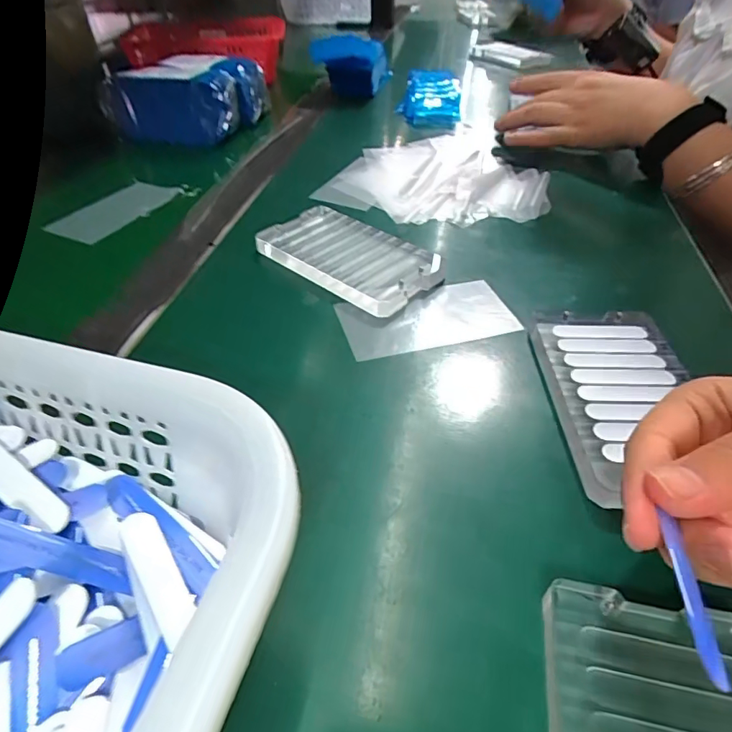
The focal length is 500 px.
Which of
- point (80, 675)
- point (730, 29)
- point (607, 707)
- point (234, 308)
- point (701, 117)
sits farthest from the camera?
point (730, 29)

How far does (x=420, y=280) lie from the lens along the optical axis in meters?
0.33

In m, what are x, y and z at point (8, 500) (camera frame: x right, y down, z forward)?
(-0.108, 0.041, 0.150)

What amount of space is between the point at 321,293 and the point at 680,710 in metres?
0.26

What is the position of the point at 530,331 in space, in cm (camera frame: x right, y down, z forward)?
(9.9, -2.1, 29.7)

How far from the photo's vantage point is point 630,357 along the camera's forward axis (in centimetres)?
26.2

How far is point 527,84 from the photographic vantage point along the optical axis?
52.3cm

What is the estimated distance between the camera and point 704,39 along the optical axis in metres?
0.51

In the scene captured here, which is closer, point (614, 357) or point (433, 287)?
point (614, 357)

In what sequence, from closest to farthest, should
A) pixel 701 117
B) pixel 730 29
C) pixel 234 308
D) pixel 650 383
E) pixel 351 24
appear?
pixel 650 383 < pixel 234 308 < pixel 701 117 < pixel 730 29 < pixel 351 24

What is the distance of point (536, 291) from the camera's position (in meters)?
0.55

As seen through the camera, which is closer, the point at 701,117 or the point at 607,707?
the point at 607,707

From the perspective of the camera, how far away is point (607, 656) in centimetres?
15.9

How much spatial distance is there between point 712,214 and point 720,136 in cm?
6.6

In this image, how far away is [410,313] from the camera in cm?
30.6

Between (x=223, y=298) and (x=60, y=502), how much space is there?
18.6cm

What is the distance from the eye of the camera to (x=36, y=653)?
0.426ft

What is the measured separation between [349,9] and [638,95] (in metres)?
0.76

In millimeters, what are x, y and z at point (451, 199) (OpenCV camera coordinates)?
(72, -139, 413)

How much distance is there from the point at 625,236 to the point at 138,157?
51.2 centimetres

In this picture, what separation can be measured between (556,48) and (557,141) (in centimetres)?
40.3

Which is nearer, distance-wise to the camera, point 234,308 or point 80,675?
point 80,675

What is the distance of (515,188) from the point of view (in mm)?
439
